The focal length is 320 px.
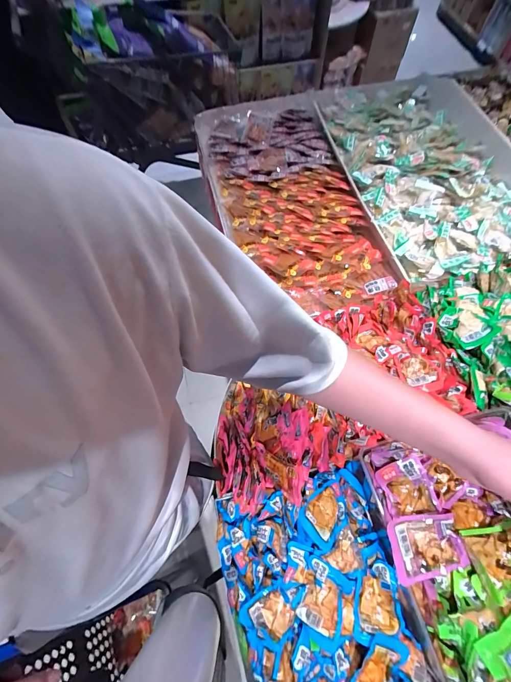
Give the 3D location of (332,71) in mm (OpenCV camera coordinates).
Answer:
(519, -1814, 2136)

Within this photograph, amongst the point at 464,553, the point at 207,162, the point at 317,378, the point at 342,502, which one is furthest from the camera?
the point at 207,162

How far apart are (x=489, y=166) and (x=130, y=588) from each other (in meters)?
1.358

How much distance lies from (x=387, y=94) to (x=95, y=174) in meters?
1.399

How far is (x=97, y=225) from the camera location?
0.175 m

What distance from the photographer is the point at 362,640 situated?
0.431 m

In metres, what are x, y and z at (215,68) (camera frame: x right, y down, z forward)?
(-0.183, -1.247, 1.449)

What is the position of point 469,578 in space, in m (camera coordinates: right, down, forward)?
(0.266, 0.295, 0.394)

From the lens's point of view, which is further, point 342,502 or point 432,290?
point 432,290

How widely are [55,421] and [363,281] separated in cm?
79.0

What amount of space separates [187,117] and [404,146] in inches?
42.49

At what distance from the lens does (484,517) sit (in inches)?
16.34

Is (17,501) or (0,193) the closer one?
(0,193)

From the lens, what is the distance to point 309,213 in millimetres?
879

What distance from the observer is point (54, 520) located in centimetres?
24.3

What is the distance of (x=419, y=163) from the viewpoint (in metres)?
0.940

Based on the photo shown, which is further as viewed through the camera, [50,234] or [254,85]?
[254,85]

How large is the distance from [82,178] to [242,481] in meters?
0.504

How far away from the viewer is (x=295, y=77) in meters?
2.182

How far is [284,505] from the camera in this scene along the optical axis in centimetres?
52.6

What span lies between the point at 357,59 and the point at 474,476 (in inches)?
110.41

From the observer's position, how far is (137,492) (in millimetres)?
332

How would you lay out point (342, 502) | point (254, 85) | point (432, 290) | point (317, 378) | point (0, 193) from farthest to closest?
point (254, 85) > point (432, 290) > point (342, 502) > point (317, 378) > point (0, 193)
